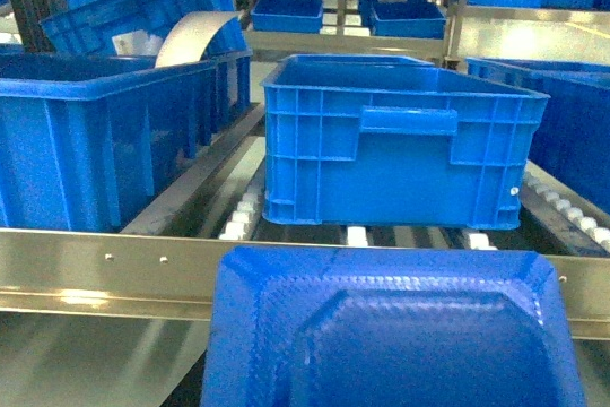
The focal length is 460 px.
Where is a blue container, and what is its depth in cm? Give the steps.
Pixel: (398, 143)
Edges: (267, 138), (530, 144)
Size in the image = √((530 - 267)² + (144 - 138)²) = 263 px
True size ≈ 28.4 cm
Distance from the camera = focal length × true size / size in the image = 460 × 28.4 / 263 = 49.7 cm
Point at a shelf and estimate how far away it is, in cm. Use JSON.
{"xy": [87, 269], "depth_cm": 45.5}
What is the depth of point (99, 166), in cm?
46.2
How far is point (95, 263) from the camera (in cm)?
45.2
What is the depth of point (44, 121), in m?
0.410
